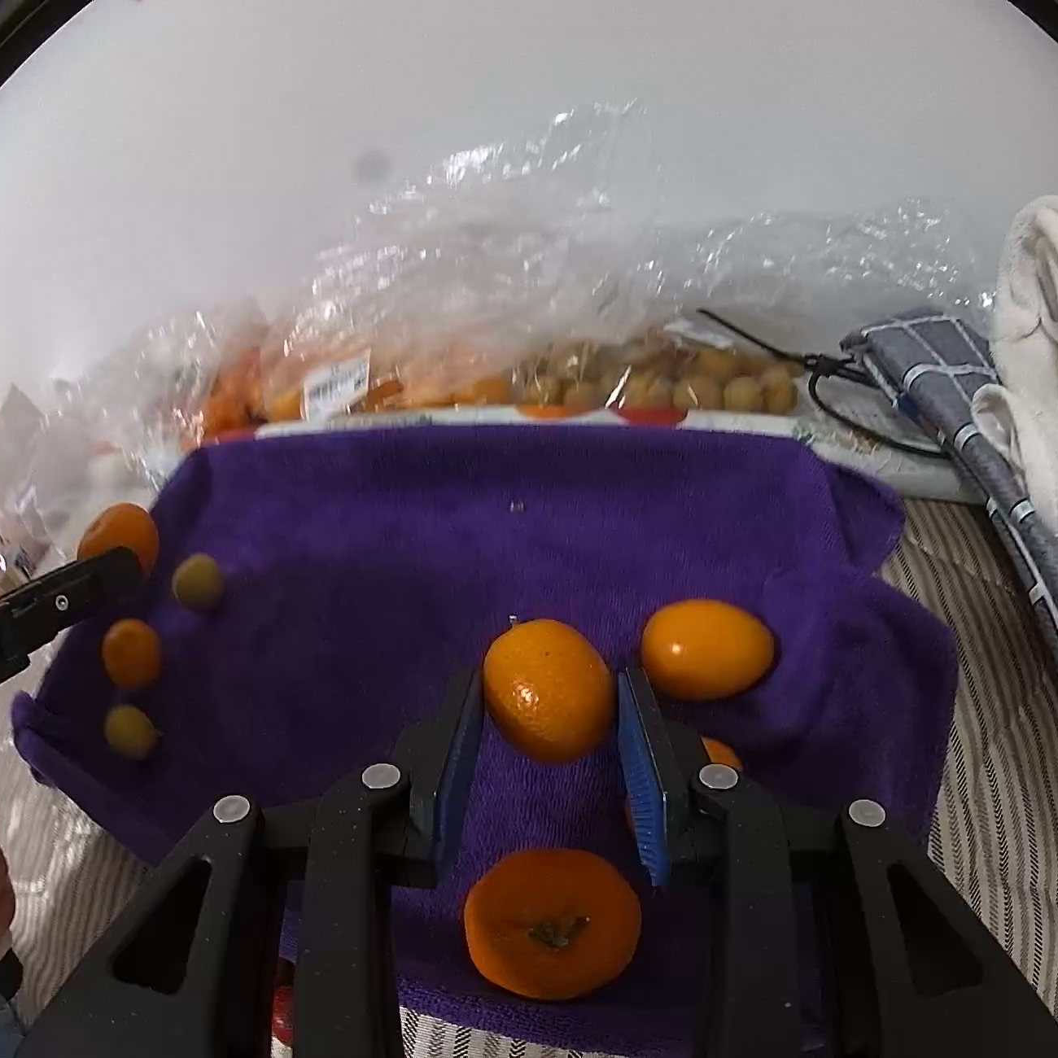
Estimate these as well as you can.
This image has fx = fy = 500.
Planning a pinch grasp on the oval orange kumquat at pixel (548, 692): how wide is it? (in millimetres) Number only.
31
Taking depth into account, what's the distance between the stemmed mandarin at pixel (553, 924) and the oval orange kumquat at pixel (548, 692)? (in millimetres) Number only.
54
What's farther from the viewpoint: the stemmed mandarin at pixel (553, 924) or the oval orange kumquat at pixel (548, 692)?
oval orange kumquat
